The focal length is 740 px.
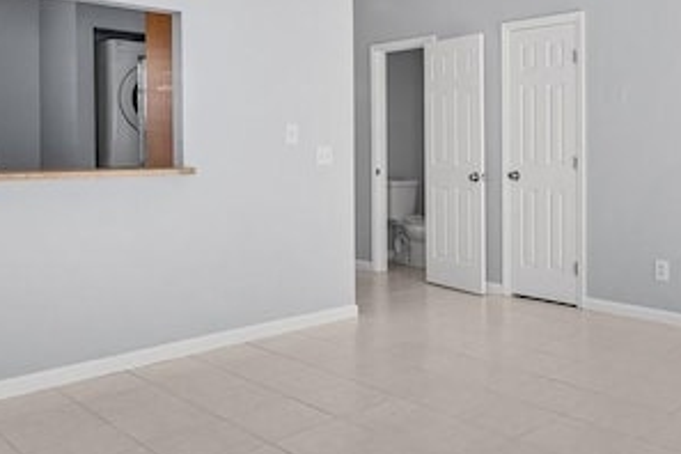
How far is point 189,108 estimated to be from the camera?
4255mm

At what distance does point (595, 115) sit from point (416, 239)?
8.31 feet

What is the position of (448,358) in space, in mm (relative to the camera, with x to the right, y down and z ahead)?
(599, 707, 4070)

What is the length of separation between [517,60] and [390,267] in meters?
2.48

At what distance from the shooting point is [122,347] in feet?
13.6

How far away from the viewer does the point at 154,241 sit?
420cm

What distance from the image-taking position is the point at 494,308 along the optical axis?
17.2ft

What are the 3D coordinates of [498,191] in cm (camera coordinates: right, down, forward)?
(122, -27, 557)

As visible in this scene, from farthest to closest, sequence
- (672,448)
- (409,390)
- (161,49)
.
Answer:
(161,49), (409,390), (672,448)

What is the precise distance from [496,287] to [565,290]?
617 mm

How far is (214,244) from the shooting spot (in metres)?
4.41

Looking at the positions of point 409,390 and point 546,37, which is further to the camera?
point 546,37

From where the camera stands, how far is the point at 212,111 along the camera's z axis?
171 inches

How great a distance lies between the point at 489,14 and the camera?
550 centimetres

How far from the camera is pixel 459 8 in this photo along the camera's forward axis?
5737 millimetres

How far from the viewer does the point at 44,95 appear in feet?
21.4

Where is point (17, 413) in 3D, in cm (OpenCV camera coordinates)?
(-135, 78, 358)

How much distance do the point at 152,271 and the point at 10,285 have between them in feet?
2.24

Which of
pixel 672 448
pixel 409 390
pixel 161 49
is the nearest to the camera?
pixel 672 448

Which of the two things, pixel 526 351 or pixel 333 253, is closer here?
pixel 526 351

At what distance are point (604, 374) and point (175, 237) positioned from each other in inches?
93.9

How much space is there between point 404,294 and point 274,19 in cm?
236

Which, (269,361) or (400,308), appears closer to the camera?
(269,361)
